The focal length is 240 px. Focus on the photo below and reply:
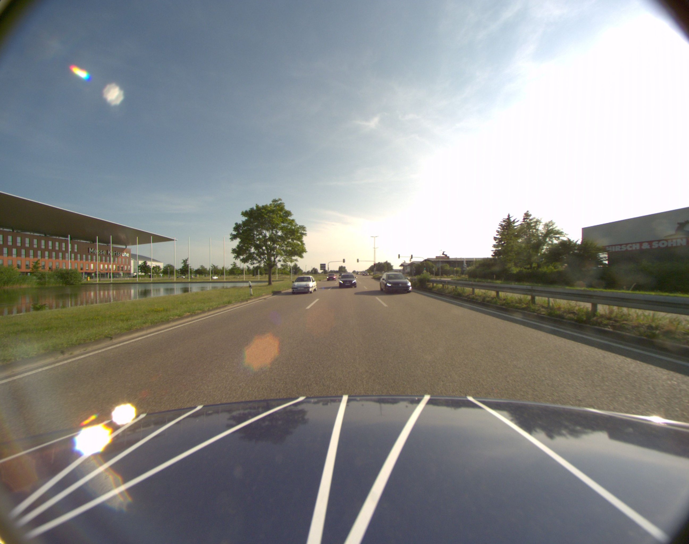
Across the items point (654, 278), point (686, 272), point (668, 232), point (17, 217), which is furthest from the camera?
point (17, 217)

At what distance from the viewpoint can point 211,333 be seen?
720 centimetres

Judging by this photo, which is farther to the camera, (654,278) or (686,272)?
(654,278)

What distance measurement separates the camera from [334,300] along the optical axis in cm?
1489

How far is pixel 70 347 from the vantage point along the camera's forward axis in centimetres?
549

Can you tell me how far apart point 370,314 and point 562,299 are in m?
5.84

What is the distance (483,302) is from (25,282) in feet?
253

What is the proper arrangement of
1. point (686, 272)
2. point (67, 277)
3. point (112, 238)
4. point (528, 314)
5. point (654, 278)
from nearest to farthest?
1. point (528, 314)
2. point (686, 272)
3. point (654, 278)
4. point (67, 277)
5. point (112, 238)

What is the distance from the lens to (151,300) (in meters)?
18.1

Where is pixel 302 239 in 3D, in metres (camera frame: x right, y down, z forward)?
(-6.44, -5.13, 35.77)

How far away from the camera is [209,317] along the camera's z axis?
33.0ft

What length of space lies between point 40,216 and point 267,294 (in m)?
107

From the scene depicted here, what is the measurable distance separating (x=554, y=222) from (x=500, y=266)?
17.1 m

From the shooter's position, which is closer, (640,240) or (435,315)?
(435,315)

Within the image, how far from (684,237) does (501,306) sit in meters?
38.7

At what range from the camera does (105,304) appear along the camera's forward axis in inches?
617

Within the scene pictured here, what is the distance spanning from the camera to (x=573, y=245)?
102 ft

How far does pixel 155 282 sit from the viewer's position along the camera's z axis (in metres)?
61.5

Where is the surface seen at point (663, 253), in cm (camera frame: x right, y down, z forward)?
(3917, -260, 2987)

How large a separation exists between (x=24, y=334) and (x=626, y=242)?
56478mm

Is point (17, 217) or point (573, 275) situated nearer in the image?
point (573, 275)

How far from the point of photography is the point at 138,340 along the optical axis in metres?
6.65

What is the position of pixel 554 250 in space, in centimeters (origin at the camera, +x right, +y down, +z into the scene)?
(2793, -327, 3238)
